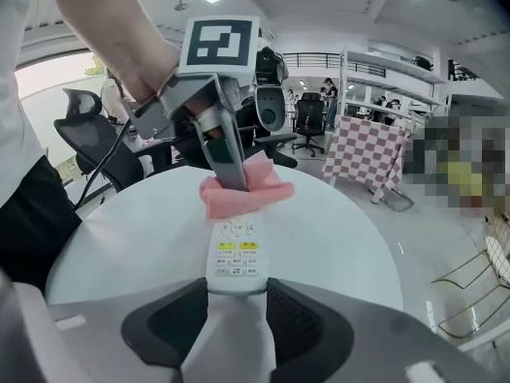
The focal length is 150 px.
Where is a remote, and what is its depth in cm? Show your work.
Location: (236, 250)
Edge pixels: (207, 257), (263, 252)
Size in pixels = √((263 − 207)² + (257 − 252)²) = 56 px
Real size ≈ 4.5 cm
Depth = focal length × real size / size in pixels = 150 × 4.5 / 56 = 12.1 cm
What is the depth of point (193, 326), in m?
0.078
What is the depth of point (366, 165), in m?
1.022
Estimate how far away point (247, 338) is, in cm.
9.0
